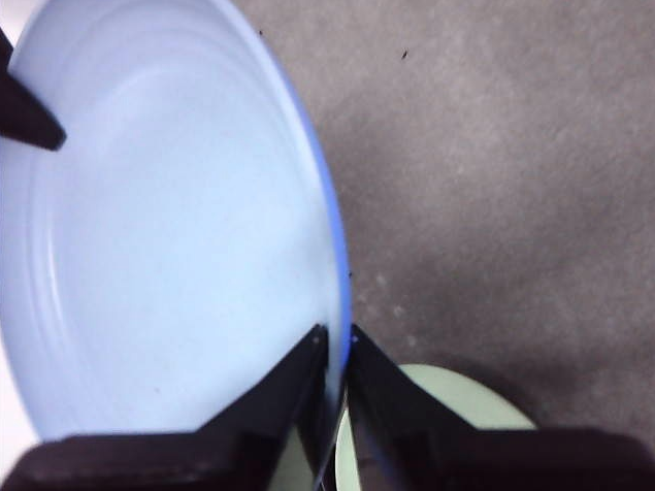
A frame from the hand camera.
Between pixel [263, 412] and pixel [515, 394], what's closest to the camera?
pixel [263, 412]
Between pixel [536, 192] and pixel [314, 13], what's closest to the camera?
pixel [536, 192]
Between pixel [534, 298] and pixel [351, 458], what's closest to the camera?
pixel [534, 298]
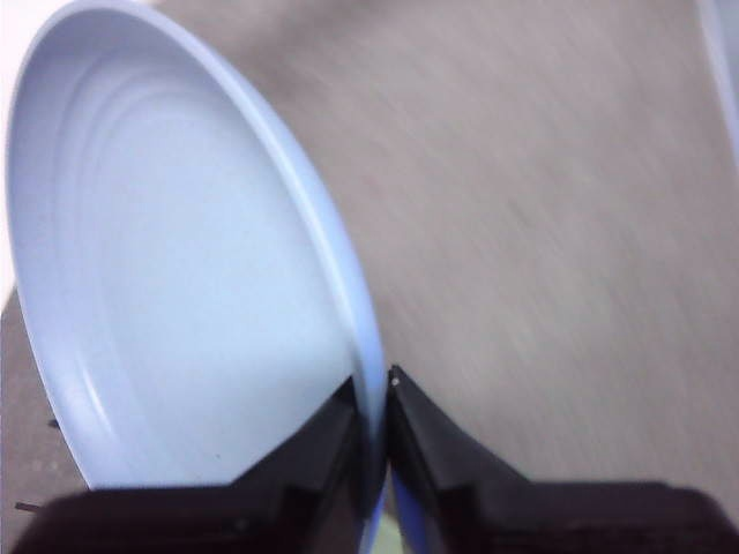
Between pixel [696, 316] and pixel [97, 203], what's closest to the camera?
pixel [97, 203]
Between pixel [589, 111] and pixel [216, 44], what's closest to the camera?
pixel [589, 111]
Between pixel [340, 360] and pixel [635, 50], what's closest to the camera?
pixel [340, 360]
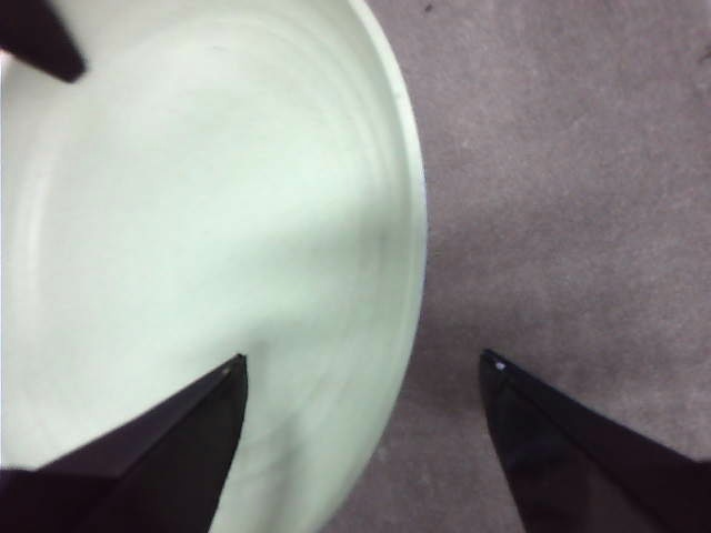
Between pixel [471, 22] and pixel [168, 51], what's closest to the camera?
pixel [168, 51]
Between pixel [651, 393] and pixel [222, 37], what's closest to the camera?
pixel [222, 37]
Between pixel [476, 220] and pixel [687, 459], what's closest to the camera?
pixel [687, 459]
